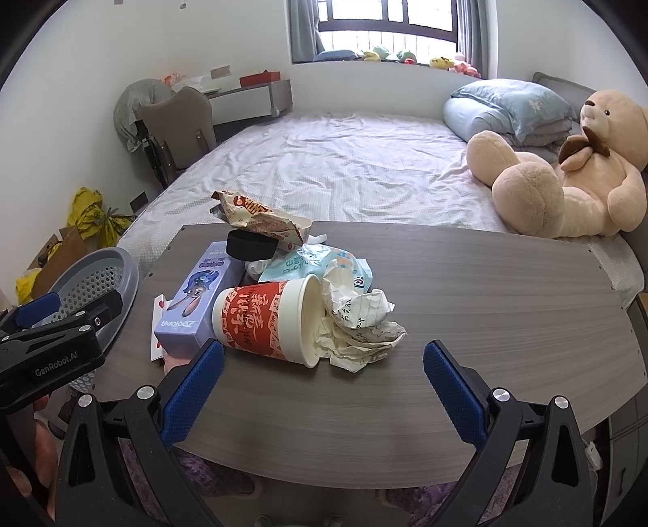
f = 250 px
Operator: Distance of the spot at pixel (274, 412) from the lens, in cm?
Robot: 17.5 centimeters
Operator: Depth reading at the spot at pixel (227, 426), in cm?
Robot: 16.4 centimeters
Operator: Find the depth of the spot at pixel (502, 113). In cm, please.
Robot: 75.9 centimeters
